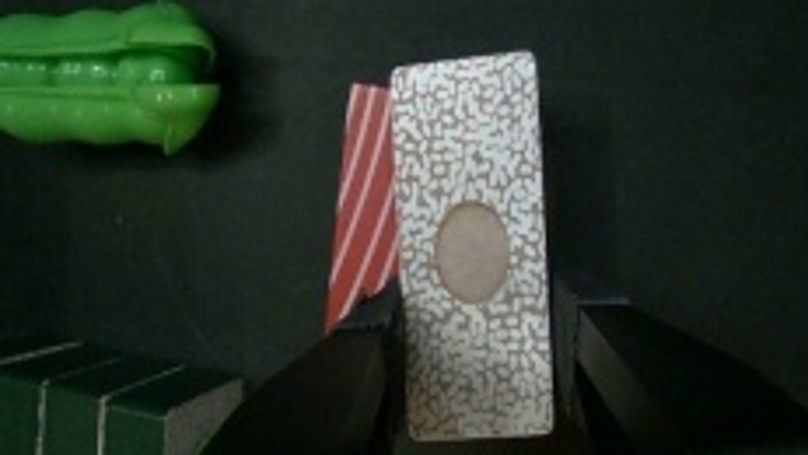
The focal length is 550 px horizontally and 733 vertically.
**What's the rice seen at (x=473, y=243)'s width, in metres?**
0.034 m, roughly.

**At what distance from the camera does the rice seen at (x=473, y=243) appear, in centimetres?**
It's 12.9 cm away.

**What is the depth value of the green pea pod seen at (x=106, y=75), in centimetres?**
Approximately 17.3 cm.

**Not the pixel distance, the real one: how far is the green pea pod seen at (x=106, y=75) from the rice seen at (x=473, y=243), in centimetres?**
It's about 12.9 cm.

